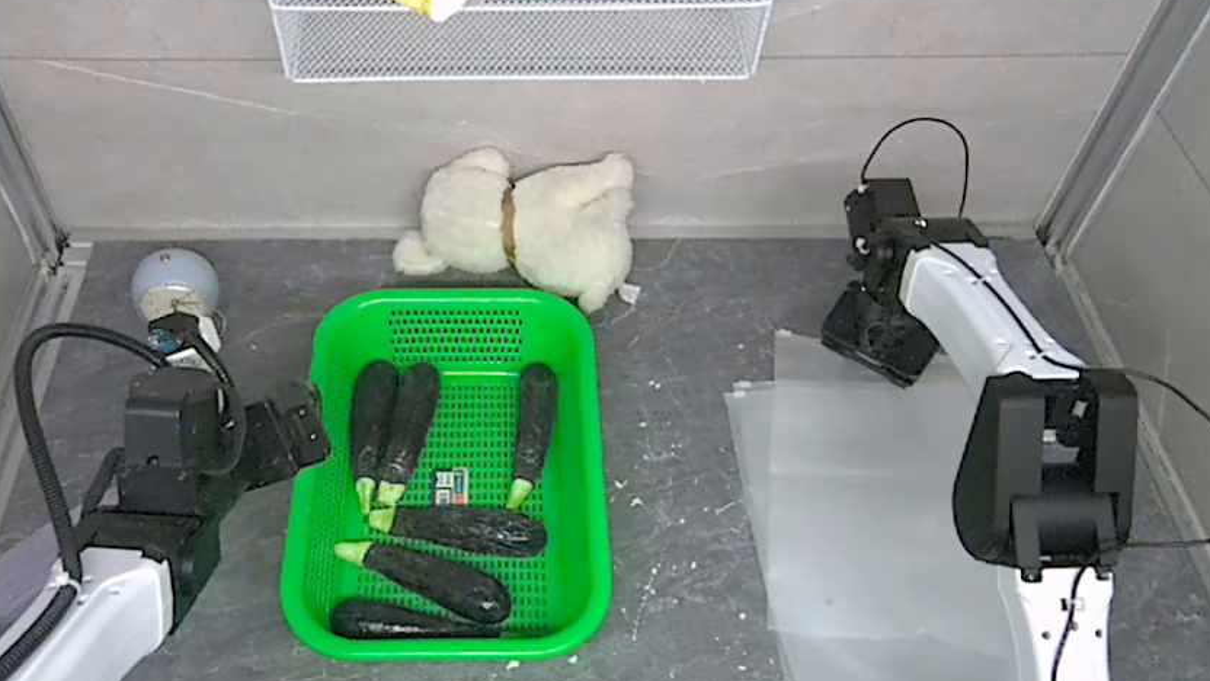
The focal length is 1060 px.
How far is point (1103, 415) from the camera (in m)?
0.677
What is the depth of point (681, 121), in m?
1.163
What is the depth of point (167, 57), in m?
1.088
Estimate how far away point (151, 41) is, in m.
1.071
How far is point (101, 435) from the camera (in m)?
1.066
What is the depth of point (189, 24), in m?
1.053
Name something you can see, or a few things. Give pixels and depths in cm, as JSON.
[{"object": "dark eggplant right upright", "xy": [538, 384], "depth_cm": 103.8}, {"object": "white plush toy", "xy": [563, 230], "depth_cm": 111.5}, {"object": "green plastic basket", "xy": [485, 348], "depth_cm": 109.0}, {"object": "dark eggplant middle horizontal", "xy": [496, 530], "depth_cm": 93.8}, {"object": "dark eggplant lower diagonal", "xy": [422, 581], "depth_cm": 91.7}, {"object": "dark eggplant bottom", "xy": [354, 619], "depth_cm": 89.0}]
